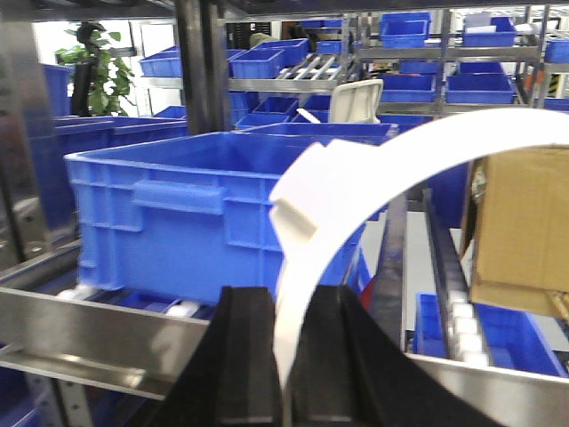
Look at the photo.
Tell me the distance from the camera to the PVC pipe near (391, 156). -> approximately 104 millimeters
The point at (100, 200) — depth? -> approximately 522 millimeters
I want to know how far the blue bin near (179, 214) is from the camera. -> approximately 489 millimeters
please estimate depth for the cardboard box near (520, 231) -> approximately 476 millimeters
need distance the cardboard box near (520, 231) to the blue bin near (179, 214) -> approximately 368 millimeters
